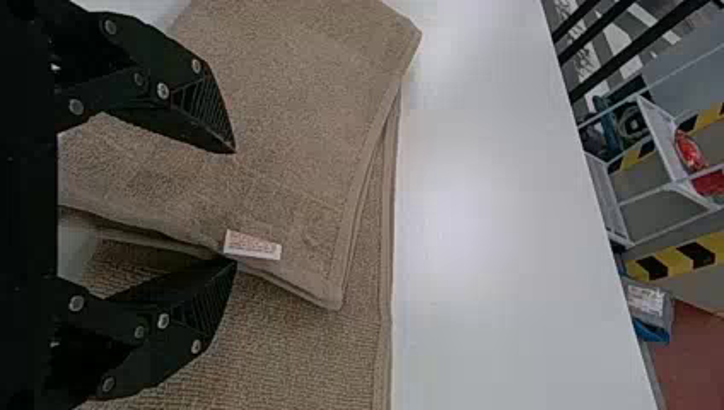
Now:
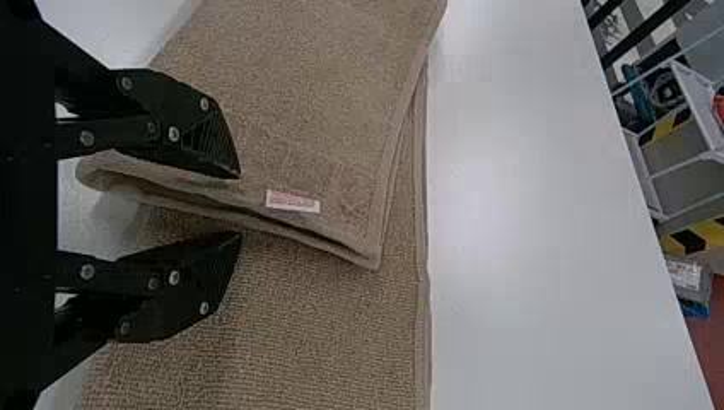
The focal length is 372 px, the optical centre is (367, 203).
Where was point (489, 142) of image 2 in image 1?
[459, 171]
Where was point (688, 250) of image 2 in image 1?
[653, 276]
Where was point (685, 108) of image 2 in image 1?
[650, 140]
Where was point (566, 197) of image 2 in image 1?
[534, 228]
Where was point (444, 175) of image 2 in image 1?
[413, 204]
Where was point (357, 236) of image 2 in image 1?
[317, 268]
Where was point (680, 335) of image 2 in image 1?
[641, 370]
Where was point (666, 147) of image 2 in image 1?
[633, 175]
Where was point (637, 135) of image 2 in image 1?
[606, 164]
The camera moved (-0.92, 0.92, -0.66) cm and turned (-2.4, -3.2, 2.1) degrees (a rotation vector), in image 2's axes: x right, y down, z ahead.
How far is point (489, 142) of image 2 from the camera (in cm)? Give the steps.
Match in image 1: (459, 171)
Lens distortion: small
With the camera's turn undone = (459, 171) rotated by (2.4, 3.2, -2.1) degrees = (480, 151)
Shift in x = 480 - 489 = -9 px, too small to triangulate
Depth by eye ≈ 33.7 cm
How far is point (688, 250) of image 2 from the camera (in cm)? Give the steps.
Match in image 1: (653, 276)
Lens distortion: small
With the camera's turn undone = (653, 276) rotated by (2.4, 3.2, -2.1) degrees = (688, 252)
Shift in y = 252 - 250 = 2 px, too small to triangulate
Depth by eye ≈ 179.1 cm
